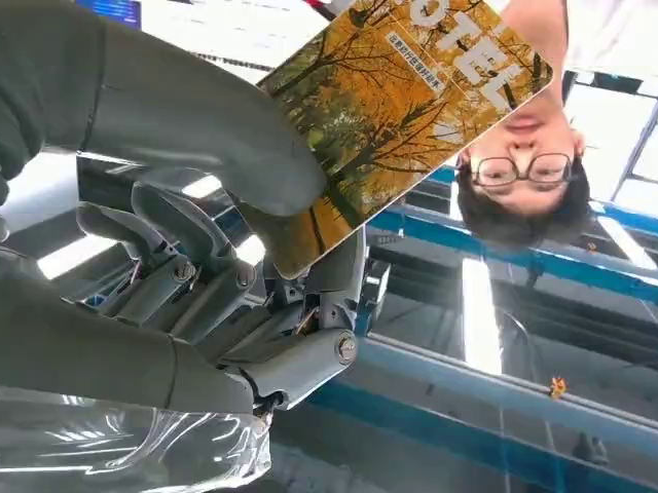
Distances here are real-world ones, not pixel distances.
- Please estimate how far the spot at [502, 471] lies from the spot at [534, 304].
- 5.5 ft
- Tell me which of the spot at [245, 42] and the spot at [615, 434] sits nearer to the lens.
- the spot at [615, 434]
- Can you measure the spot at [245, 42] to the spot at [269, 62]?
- 1.6 ft
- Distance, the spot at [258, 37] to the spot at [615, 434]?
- 22.3 ft
